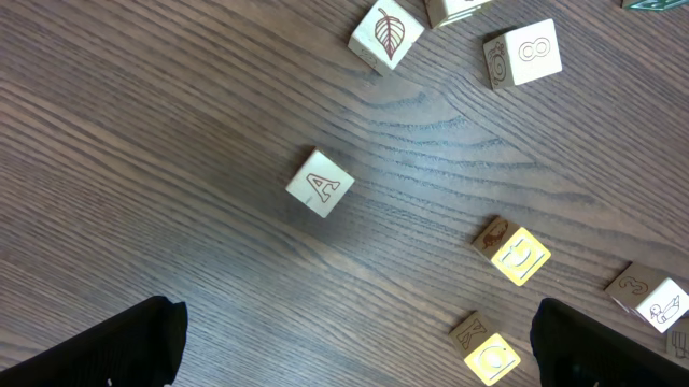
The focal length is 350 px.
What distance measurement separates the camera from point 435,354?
0.874 feet

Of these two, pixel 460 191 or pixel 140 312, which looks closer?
pixel 140 312

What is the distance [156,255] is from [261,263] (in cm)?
7.1

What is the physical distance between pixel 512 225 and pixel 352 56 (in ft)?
0.493

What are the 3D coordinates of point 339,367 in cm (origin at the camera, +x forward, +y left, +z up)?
(26.3, 0.5, -13.1)

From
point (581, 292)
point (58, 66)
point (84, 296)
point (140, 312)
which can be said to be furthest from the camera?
point (581, 292)

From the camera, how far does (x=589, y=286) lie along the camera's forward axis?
0.264 m

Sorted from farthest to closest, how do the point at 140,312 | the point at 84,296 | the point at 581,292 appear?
the point at 581,292 > the point at 84,296 > the point at 140,312

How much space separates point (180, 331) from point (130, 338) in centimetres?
2.2

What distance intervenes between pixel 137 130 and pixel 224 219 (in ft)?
0.260

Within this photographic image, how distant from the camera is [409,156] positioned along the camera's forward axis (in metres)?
0.238

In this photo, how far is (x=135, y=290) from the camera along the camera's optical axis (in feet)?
0.796

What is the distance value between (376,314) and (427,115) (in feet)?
0.481

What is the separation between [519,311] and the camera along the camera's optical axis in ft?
0.866

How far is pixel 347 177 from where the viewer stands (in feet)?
0.680

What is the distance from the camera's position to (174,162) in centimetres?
22.9

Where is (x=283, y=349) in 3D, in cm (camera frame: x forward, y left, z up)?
(25.8, 4.6, -11.5)

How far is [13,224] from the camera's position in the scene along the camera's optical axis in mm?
229

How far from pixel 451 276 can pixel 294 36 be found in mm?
197

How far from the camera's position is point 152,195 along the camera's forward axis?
231 millimetres

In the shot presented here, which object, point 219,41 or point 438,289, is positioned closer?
point 219,41

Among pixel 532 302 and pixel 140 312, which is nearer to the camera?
pixel 140 312

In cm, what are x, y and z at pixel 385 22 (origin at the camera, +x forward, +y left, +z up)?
(19.2, -2.2, 9.5)
